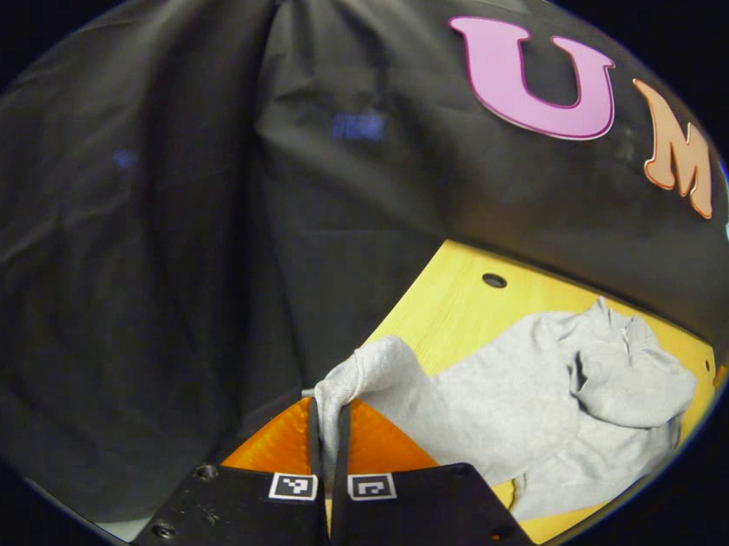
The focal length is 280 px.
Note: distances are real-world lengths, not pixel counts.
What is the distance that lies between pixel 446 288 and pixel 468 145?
31.1 centimetres

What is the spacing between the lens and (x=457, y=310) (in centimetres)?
41.6

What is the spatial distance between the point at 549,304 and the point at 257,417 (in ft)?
2.79

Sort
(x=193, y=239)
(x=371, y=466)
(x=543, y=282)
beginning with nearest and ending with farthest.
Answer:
(x=371, y=466) → (x=193, y=239) → (x=543, y=282)

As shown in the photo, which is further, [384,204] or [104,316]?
[384,204]

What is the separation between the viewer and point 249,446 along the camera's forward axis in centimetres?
7.6

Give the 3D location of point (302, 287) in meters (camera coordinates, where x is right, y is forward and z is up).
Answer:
(-0.158, 0.693, -0.043)

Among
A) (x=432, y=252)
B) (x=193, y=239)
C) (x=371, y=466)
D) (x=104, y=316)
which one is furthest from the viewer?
(x=432, y=252)

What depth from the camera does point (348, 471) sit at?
0.07m

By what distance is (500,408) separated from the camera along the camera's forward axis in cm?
23.2

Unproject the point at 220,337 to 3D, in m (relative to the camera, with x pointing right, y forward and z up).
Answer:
(-0.309, 0.525, -0.160)

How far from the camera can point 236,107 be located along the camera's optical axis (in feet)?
1.22

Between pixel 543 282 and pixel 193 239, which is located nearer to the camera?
pixel 193 239

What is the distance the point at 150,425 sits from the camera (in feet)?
1.11

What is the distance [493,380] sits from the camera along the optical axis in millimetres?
271

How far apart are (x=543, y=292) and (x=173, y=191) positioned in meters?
0.68

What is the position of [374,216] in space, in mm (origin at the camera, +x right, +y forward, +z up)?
(23, 585, 137)

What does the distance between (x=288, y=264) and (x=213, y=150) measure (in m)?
0.36

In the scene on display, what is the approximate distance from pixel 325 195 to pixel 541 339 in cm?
50.0

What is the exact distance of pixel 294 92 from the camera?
1.370 ft

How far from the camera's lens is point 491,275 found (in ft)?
1.67

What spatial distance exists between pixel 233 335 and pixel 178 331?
173mm

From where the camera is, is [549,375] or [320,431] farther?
[549,375]
